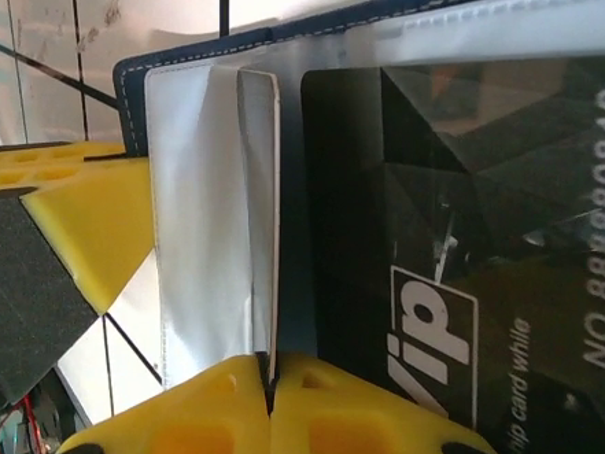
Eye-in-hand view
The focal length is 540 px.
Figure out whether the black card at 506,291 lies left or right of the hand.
Right.
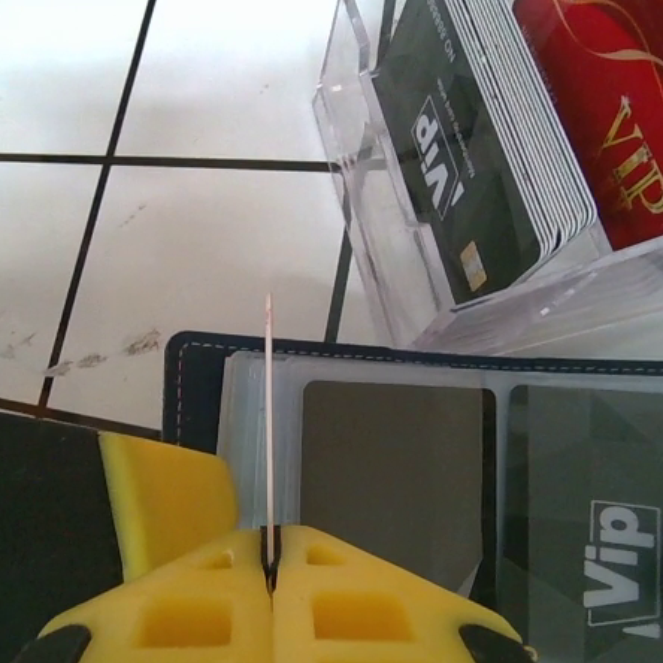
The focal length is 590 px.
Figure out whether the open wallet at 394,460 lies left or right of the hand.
Right.
